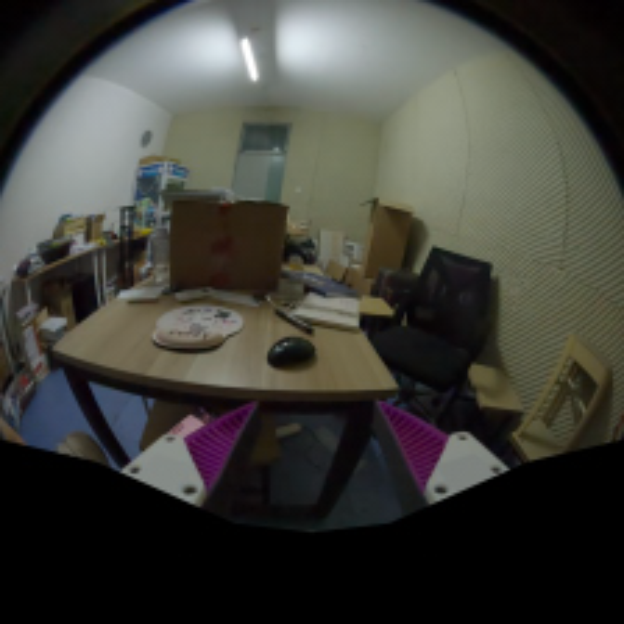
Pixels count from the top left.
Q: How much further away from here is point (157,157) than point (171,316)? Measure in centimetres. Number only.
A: 213.2
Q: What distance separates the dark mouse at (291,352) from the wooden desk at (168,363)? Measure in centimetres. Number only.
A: 24.4
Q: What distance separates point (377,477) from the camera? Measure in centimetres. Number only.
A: 91.0
